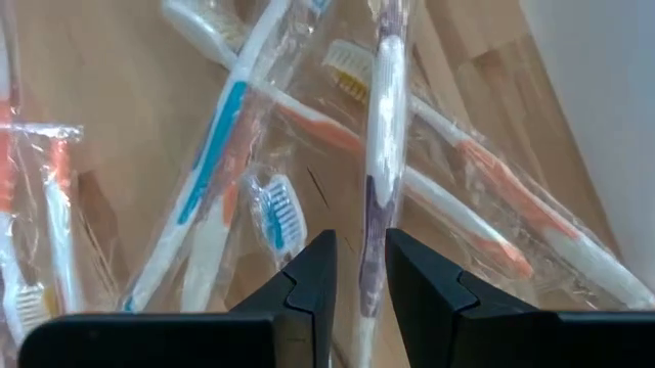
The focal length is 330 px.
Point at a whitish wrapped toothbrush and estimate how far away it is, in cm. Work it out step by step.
Location: (384, 153)
Edge pixels: (364, 182), (401, 185)
Size in pixels = √((401 − 364)² + (185 − 182)²) = 37 px
True size ≈ 1.4 cm
Depth = focal length × true size / size in pixels = 330 × 1.4 / 37 = 12.5 cm
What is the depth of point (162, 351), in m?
0.034
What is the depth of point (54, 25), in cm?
14.1
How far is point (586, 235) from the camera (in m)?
0.136
